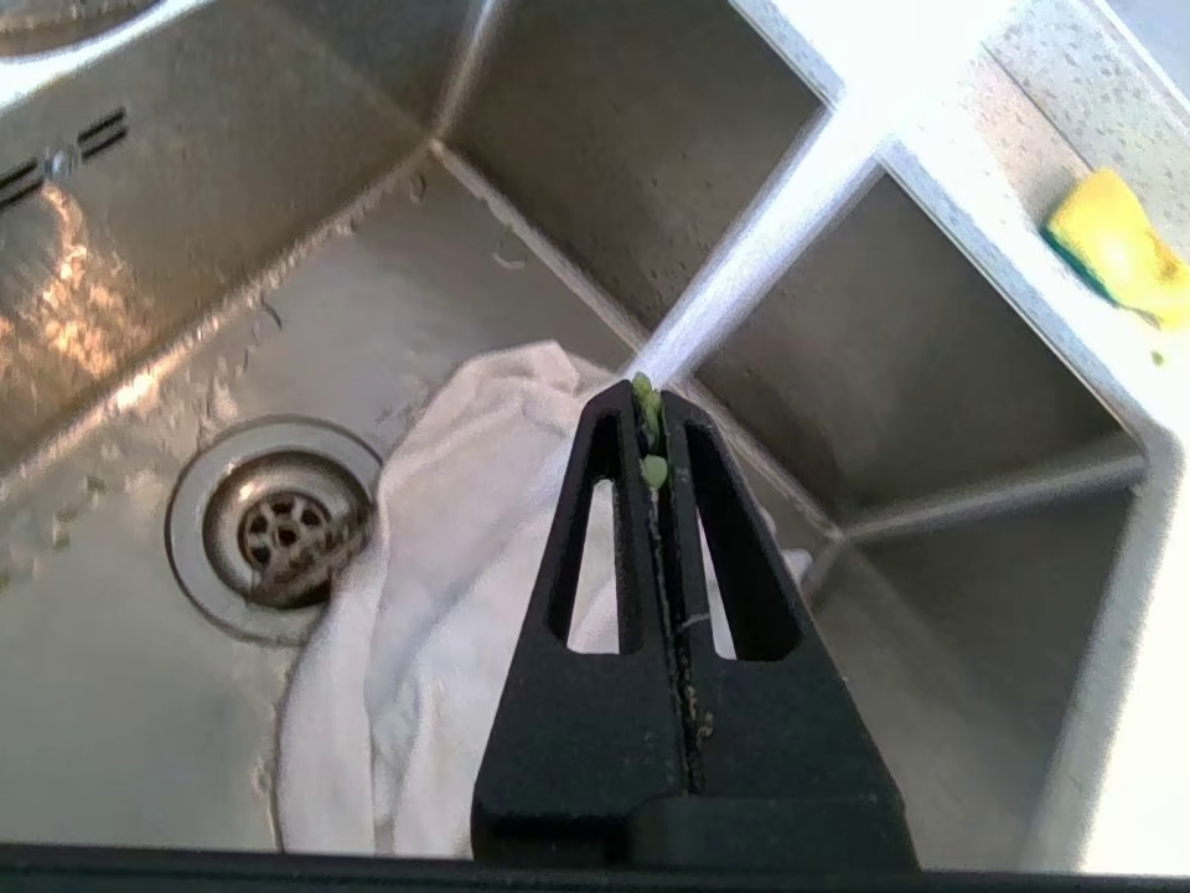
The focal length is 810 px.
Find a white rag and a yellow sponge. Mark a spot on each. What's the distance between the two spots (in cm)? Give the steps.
White rag: pixel (446, 546), depth: about 45.5 cm
Yellow sponge: pixel (1119, 249), depth: about 39.4 cm
Offset in the image plane: about 37.5 cm
Depth offset = 45.5 - 39.4 = 6.1 cm
Distance = sqrt(offset in the image plane^2 + depth offset^2) = sqrt(37.5^2 + 6.1^2) = 38.0 cm
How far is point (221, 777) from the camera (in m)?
0.386
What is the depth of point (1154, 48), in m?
0.402
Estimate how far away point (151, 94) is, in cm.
27.2
